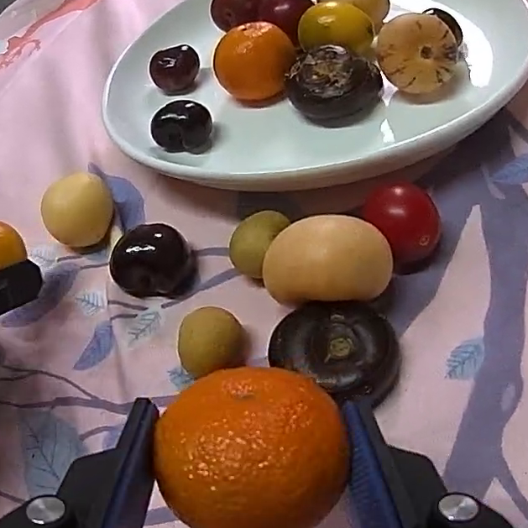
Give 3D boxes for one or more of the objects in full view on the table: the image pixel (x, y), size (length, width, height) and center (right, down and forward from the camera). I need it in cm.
1. beige oval fruit: [320, 258], [4.3, 2.4, 3.5], [2.4, 0.5, 18.1] cm

